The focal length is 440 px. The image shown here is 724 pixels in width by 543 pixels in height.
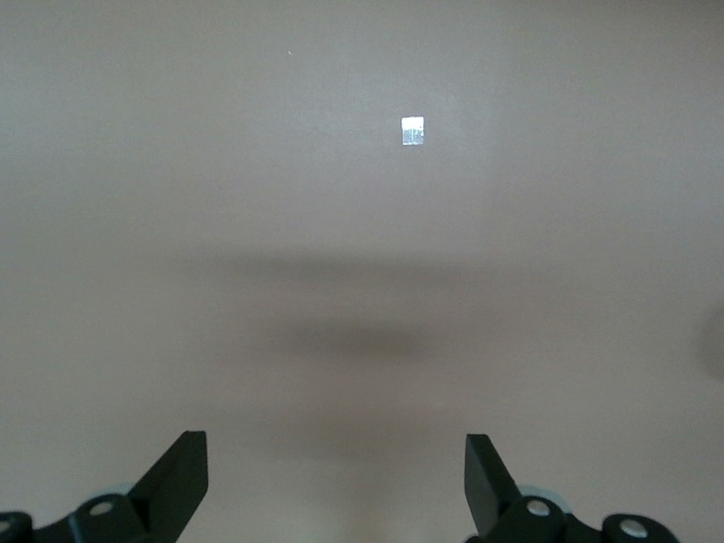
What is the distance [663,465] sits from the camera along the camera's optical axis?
0.595m

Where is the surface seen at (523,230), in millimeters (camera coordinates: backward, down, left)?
(-528, -56, -190)

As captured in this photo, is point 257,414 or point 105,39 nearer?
point 105,39

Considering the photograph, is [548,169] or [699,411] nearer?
[548,169]

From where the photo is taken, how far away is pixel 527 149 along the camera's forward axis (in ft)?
1.665

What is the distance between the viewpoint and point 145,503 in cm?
11.3

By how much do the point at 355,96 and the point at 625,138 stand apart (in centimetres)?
31.4

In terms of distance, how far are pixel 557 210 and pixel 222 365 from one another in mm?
465

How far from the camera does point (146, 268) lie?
1.803 ft

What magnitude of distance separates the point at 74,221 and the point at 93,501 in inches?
21.27

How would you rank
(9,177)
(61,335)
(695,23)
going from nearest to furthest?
(695,23) → (9,177) → (61,335)

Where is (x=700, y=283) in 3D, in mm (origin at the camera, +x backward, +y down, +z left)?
(-538, 9, -415)

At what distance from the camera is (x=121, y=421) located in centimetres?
59.8

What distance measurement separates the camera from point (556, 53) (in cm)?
48.4

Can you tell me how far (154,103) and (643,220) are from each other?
0.594 metres

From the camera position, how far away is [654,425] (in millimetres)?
582

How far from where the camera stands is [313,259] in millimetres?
542
